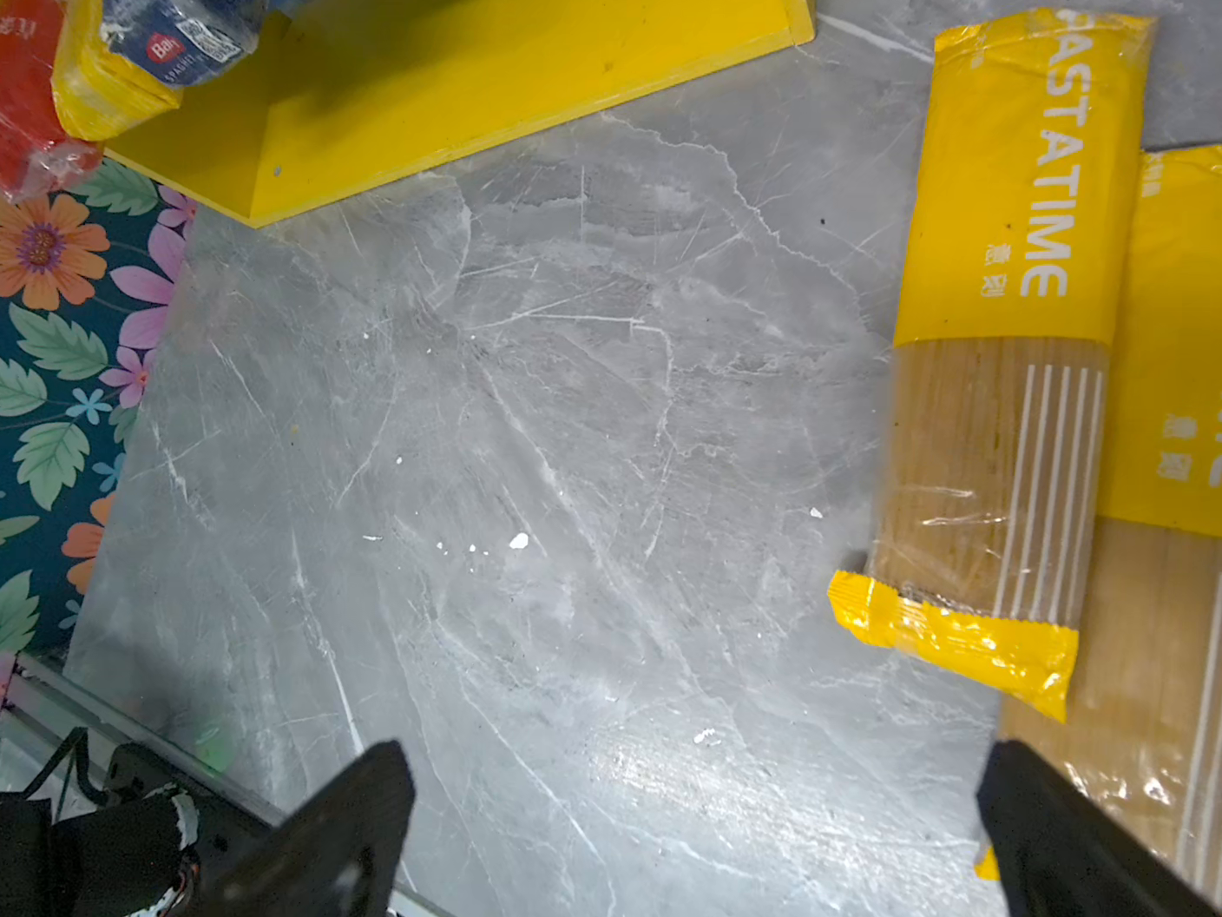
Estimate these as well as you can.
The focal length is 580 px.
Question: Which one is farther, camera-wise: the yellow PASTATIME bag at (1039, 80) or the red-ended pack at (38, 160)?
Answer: The red-ended pack.

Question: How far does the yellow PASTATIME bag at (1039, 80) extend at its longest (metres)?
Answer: Around 0.261 metres.

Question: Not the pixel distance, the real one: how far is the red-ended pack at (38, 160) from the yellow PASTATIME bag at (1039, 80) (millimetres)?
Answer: Around 536 millimetres.

